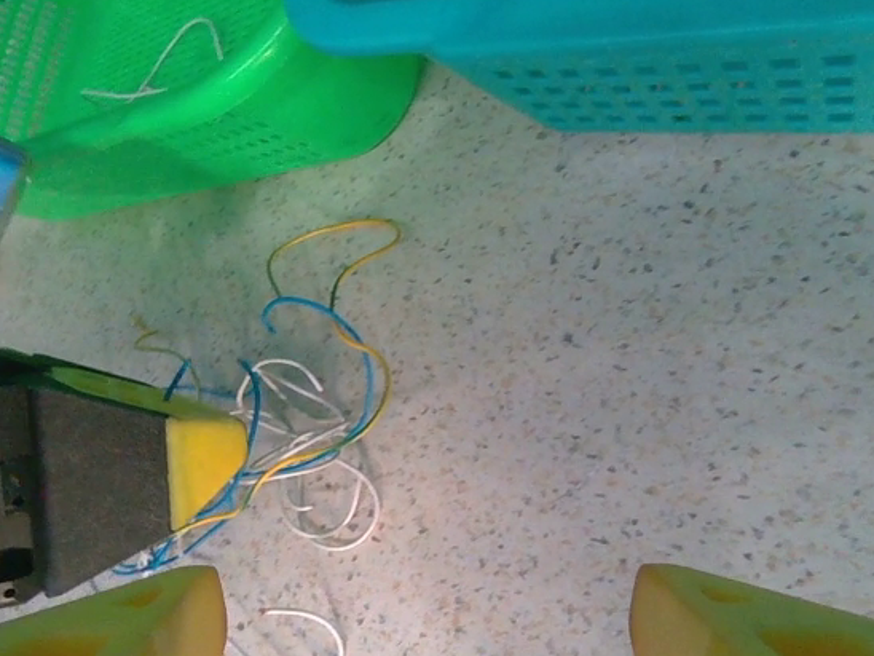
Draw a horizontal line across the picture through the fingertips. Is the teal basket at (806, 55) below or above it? above
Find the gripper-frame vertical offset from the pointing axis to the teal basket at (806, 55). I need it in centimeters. 7.3 cm up
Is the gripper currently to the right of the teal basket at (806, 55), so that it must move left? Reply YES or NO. NO
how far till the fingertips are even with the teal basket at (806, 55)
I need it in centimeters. 8.2 cm
